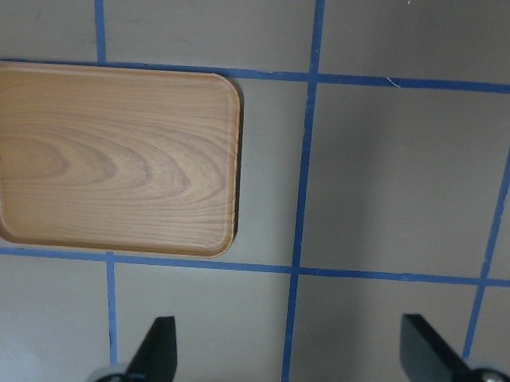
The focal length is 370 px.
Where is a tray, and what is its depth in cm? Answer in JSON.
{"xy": [119, 158], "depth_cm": 45.1}
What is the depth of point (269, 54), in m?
0.418
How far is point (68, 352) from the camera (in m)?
0.524
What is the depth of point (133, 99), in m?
0.434
